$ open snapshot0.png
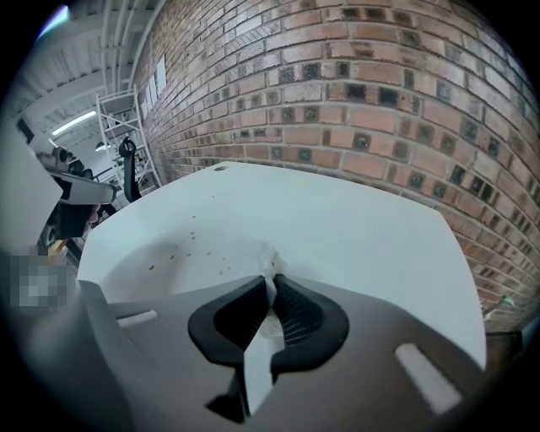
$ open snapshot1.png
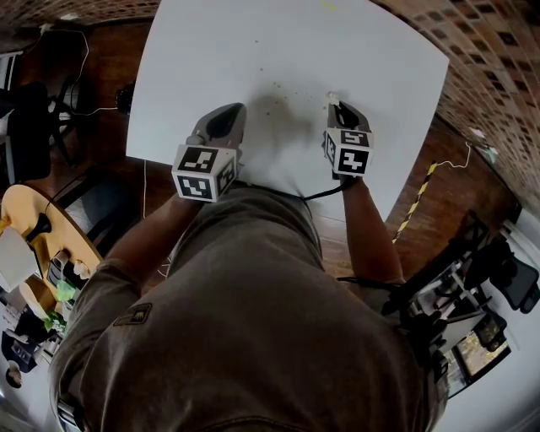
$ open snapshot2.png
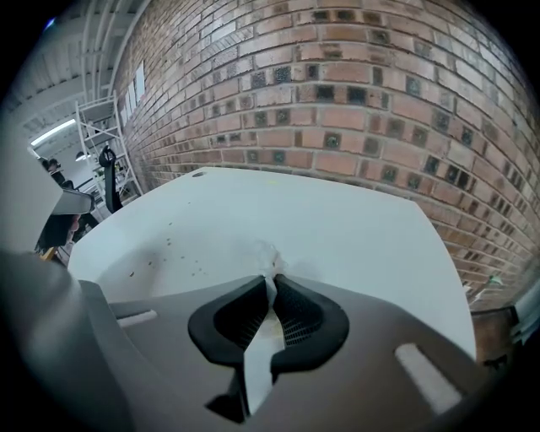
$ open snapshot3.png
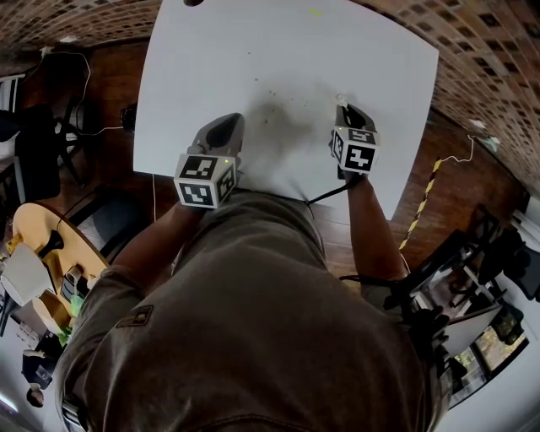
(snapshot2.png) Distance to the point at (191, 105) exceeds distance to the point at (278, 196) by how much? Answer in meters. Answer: 0.130
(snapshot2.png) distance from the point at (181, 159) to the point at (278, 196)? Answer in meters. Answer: 0.701
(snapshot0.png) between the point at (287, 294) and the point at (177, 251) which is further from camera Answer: point at (177, 251)
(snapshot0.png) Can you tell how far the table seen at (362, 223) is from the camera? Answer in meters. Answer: 0.179
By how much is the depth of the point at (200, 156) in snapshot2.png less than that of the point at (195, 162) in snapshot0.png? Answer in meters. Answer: 0.206
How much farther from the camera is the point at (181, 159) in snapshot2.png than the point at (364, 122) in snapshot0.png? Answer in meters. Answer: 0.389
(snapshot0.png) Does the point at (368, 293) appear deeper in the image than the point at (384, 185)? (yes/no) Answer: No.
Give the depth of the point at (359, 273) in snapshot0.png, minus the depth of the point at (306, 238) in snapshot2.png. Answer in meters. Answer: -0.052
